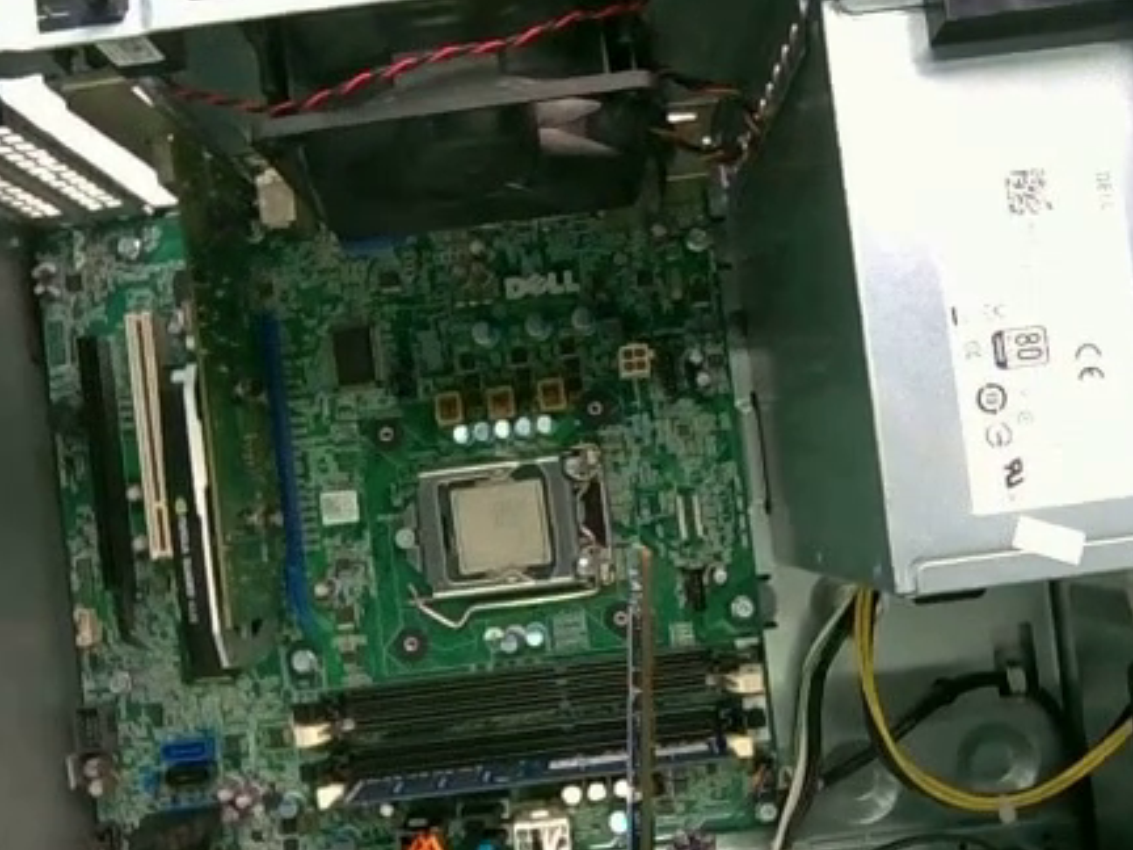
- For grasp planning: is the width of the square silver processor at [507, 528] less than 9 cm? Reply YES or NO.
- YES
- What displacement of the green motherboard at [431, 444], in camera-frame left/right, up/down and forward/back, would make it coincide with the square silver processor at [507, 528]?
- 2.7 cm to the right, 3.0 cm down, 0.6 cm back
